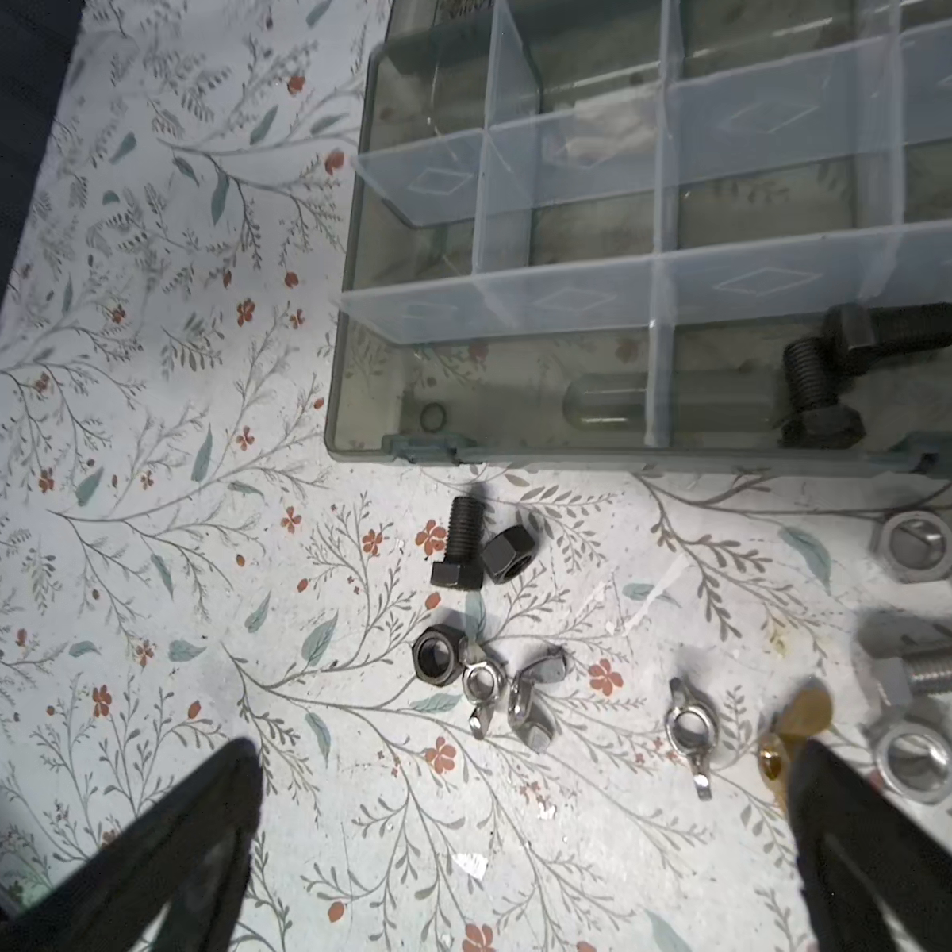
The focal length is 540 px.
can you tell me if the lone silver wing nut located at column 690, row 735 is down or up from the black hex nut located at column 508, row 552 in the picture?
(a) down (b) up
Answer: (a)
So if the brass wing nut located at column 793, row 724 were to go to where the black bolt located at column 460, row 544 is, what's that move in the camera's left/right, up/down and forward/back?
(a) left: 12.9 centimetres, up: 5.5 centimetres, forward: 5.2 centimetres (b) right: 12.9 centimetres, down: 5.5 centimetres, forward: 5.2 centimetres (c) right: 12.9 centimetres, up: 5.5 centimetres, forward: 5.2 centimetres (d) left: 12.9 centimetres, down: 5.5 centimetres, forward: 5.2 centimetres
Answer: (a)
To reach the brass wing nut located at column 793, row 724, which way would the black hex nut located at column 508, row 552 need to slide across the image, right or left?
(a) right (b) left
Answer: (a)
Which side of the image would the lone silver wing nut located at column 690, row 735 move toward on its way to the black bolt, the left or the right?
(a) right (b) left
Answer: (b)
